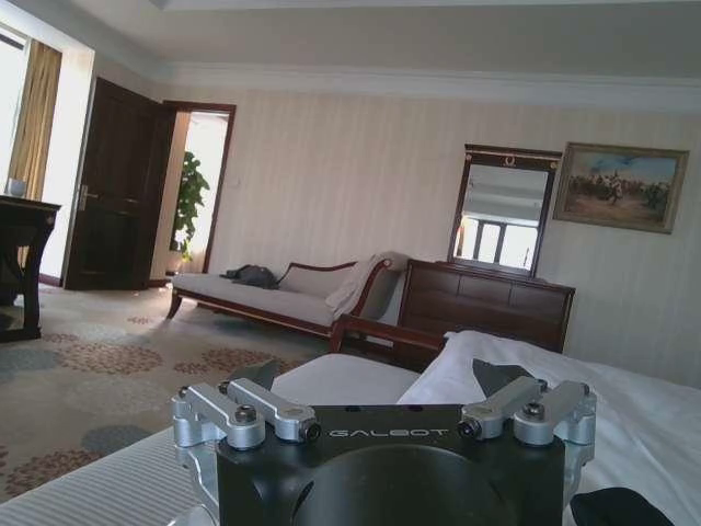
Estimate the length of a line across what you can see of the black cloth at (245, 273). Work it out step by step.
Real size ≈ 48.3 cm
Edge pixels: (226, 270), (276, 280)
Size in pixels = sqrt((276 - 226)^2 + (280 - 270)^2) = 51 px
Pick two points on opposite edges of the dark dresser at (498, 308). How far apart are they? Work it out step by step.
Real size ≈ 114.9 cm
Edge pixels: (404, 291), (568, 321)
Size in pixels = sqrt((568 - 404)^2 + (321 - 291)^2) = 167 px
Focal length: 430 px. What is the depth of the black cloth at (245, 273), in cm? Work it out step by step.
Distance = focal length * real size / size in pixels = 430 * 48.3 / 51 = 407.2 cm
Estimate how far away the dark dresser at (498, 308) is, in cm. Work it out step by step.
Distance = focal length * real size / size in pixels = 430 * 114.9 / 167 = 295.9 cm
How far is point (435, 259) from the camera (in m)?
3.698
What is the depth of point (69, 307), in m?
3.413
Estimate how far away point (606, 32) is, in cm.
270.5
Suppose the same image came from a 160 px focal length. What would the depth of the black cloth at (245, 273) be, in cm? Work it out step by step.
Distance = focal length * real size / size in pixels = 160 * 48.3 / 51 = 151.5 cm
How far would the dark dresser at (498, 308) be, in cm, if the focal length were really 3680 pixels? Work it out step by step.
Distance = focal length * real size / size in pixels = 3680 * 114.9 / 167 = 2531.9 cm
